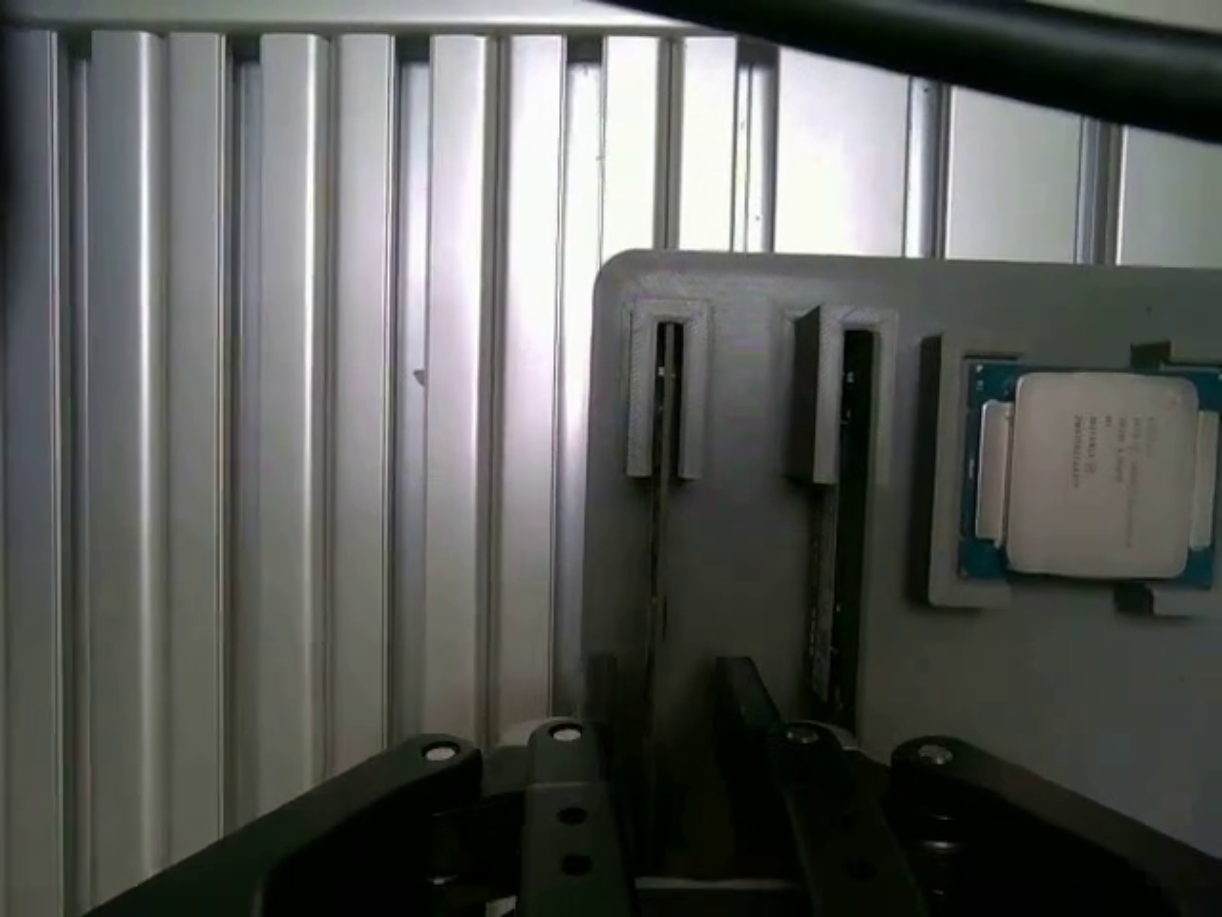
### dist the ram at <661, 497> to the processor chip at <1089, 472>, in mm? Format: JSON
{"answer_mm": 89}

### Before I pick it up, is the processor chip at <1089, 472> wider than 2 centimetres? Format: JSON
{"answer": true}

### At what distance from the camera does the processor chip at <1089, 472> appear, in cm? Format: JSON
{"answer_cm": 15.3}

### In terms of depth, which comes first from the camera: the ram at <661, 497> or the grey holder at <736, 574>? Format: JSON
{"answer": "ram"}

